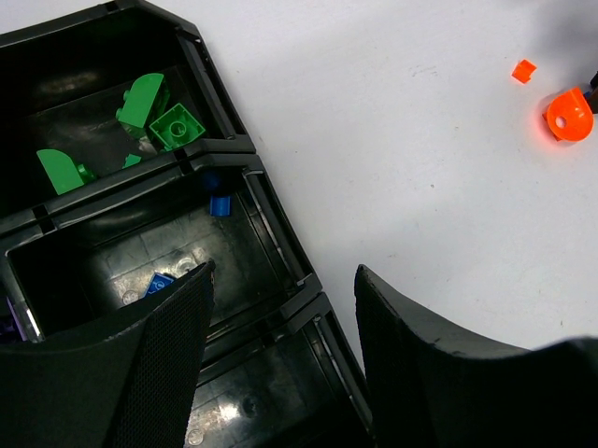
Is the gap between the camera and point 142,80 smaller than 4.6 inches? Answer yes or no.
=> No
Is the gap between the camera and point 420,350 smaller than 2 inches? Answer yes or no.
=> No
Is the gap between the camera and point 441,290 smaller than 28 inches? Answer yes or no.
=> Yes
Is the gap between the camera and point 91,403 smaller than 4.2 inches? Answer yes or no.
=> Yes
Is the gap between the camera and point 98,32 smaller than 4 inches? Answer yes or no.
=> No
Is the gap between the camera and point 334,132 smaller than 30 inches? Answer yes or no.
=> Yes
